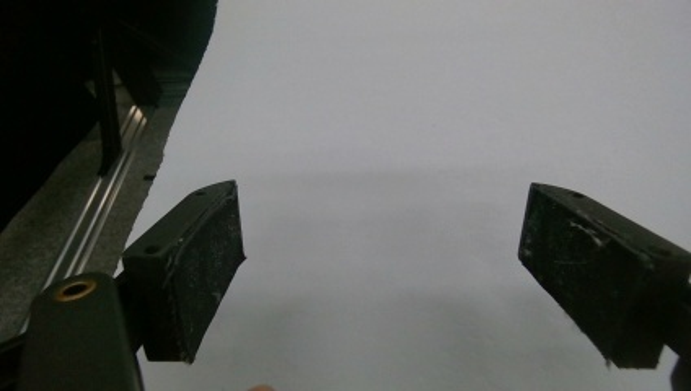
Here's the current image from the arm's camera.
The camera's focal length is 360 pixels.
**So how far away from us is the surface at (x=228, y=359) in this picture?
a) 12.1 cm
b) 8.5 cm**
a)

**So how far away from us is the surface at (x=563, y=136) in this picture?
a) 131.4 cm
b) 34.0 cm
c) 17.3 cm
d) 66.8 cm**
c)

**So how far away from us is the surface at (x=499, y=248) in this picture?
a) 21.3 cm
b) 13.8 cm**
b)

